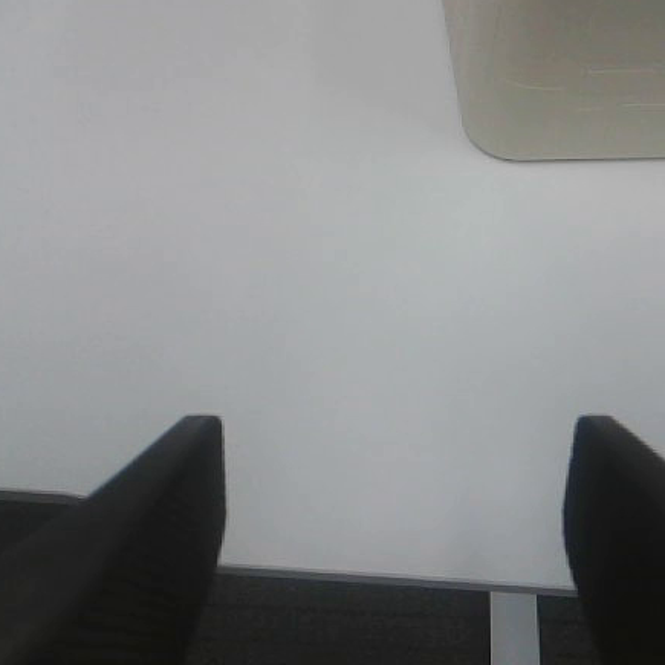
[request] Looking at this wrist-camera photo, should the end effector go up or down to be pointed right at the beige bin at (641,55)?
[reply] Up
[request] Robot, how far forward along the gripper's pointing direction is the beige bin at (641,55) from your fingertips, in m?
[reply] 0.290 m
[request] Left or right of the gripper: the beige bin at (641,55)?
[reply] Right
